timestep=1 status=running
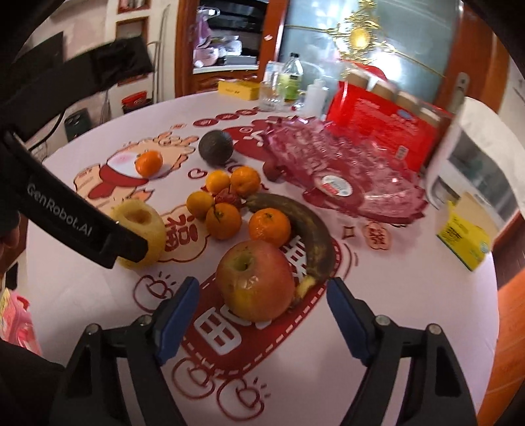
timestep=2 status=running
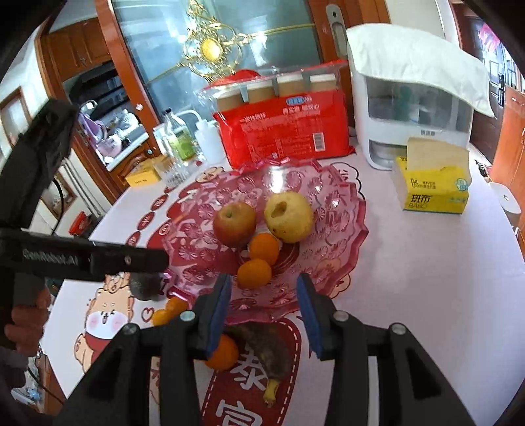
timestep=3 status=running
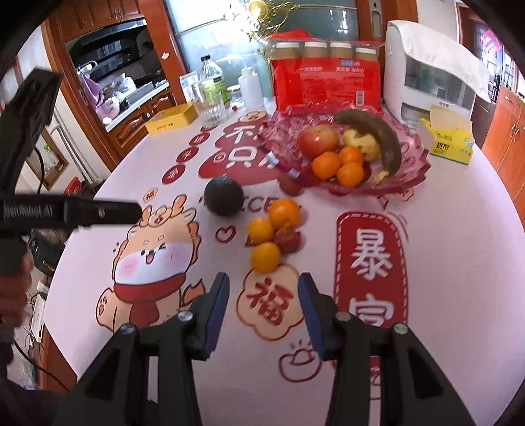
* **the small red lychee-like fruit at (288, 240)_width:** 3 centimeters
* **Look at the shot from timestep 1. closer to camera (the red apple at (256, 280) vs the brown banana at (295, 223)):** the red apple
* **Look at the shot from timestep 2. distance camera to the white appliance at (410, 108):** 23 centimeters
